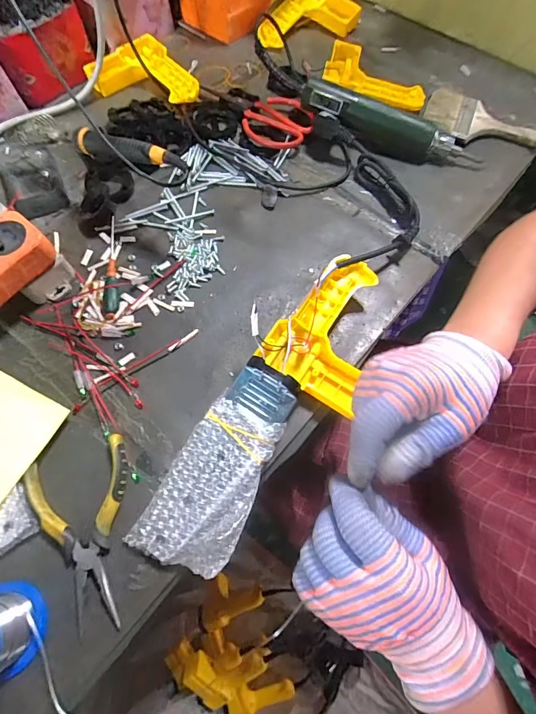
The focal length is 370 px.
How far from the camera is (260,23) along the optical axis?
0.589 meters

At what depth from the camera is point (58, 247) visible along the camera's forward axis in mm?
446

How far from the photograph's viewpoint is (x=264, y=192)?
1.571 feet

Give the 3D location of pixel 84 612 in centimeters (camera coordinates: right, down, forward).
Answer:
(-14.9, 20.8, 30.4)

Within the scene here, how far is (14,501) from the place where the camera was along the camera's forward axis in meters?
0.324

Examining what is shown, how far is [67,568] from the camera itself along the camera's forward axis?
32.0 cm

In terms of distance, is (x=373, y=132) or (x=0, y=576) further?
(x=373, y=132)

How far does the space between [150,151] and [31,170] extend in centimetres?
21.6

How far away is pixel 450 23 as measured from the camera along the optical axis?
25.77 inches

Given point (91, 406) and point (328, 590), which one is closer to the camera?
point (328, 590)

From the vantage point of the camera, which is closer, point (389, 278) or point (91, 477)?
point (91, 477)

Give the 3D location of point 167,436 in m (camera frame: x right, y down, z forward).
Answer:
(-0.097, 0.076, 0.361)

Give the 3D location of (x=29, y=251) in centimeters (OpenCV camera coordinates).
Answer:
(-23.3, -10.3, 36.6)

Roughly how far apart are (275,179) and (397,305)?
23.0cm

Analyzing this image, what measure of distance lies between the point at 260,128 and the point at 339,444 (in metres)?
0.440

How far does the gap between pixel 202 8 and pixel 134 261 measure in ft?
1.589

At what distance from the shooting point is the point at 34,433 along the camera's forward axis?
34.8cm

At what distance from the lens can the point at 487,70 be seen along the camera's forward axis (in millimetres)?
599

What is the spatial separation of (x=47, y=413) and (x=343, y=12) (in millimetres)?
762

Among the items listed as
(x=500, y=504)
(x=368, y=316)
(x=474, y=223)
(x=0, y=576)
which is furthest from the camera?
(x=474, y=223)

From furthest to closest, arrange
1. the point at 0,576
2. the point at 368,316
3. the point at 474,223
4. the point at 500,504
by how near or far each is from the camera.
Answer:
the point at 474,223
the point at 368,316
the point at 0,576
the point at 500,504

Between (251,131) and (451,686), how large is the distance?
60.0 centimetres

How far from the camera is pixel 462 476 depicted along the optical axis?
0.910 feet
